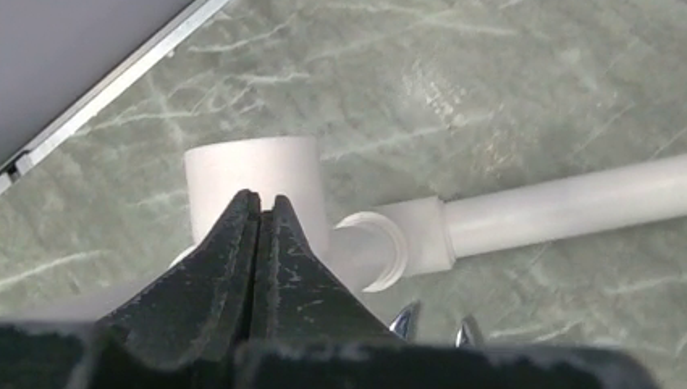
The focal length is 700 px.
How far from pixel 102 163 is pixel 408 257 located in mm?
181

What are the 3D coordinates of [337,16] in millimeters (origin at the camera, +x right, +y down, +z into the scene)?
(-4, -91, 349)

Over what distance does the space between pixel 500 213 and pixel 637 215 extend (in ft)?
0.182

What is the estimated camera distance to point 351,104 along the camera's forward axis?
1.143 ft

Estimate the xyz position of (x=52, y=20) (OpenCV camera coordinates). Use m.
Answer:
(-0.148, -0.088, 0.339)

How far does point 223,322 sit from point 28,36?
30.9cm

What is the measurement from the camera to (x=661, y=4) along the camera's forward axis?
0.316 meters

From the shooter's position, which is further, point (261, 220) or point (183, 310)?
point (261, 220)

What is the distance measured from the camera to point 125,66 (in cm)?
37.7

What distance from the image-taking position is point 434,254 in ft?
1.037

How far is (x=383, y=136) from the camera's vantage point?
345 millimetres

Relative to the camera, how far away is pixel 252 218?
0.412 feet

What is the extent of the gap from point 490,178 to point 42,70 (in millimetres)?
243

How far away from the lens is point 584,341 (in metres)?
0.326

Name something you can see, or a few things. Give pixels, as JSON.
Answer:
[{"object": "white pipe socket", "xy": [254, 167]}]

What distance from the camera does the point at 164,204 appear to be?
1.222 feet

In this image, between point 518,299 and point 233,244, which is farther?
point 518,299

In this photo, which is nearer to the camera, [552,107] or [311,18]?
[552,107]
